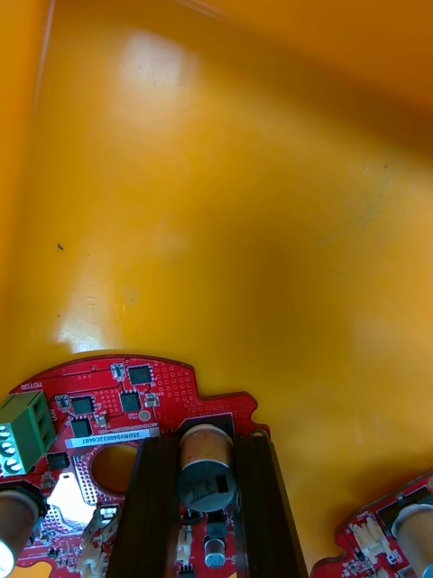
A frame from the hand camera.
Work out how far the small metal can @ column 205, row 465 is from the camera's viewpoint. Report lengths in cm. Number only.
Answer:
8.8
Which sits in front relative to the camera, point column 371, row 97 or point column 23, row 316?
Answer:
point column 371, row 97
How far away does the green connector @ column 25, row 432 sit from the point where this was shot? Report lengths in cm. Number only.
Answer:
9.3
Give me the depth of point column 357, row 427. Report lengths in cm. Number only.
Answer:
10.6
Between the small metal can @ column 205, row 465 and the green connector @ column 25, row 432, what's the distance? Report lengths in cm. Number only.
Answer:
4.8
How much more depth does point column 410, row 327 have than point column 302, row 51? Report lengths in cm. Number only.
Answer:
2.2
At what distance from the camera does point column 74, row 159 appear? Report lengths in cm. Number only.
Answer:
8.0
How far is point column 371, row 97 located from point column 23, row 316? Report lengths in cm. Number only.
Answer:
9.9
